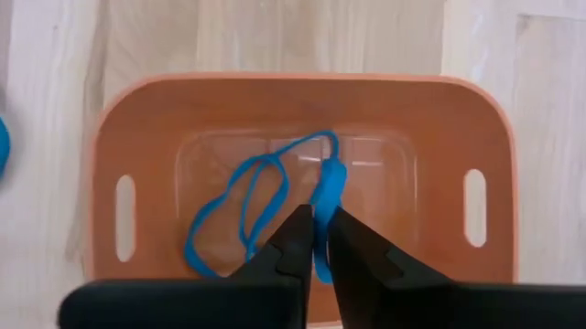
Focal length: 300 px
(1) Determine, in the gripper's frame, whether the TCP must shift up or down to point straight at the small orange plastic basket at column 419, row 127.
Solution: Up
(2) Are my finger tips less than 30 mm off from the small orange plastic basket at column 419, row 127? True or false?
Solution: False
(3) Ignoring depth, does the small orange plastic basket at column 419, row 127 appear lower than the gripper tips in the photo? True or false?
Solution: False
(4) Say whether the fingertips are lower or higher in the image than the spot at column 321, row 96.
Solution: Lower
